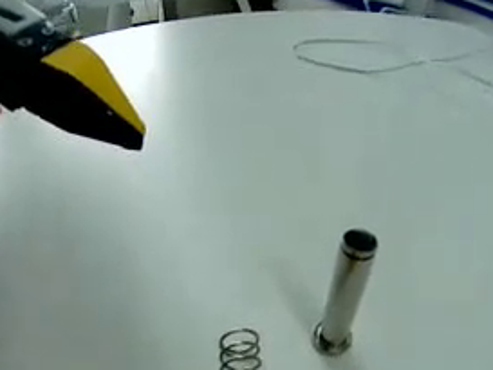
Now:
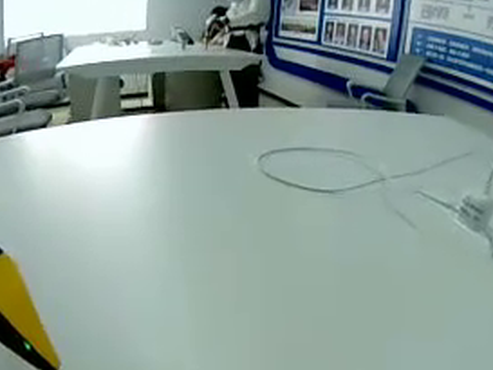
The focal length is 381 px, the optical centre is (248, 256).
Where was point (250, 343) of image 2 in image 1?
[313, 189]
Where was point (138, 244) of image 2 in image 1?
[182, 116]
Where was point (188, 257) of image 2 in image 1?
[237, 122]
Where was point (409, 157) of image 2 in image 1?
[439, 52]
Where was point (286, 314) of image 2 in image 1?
[344, 166]
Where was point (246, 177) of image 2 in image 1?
[282, 61]
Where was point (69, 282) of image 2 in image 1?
[114, 153]
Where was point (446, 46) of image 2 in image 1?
out of view
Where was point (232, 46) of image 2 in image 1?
out of view
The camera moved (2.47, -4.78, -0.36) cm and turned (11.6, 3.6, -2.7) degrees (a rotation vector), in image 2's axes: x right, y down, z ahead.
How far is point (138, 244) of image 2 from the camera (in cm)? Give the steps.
Same point in image 1: (182, 116)
Lens distortion: too large to triangulate
Depth by eye ≈ 31.8 cm
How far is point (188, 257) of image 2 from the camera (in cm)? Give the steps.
Same point in image 1: (237, 122)
Lens distortion: too large to triangulate
Depth by eye ≈ 30.8 cm
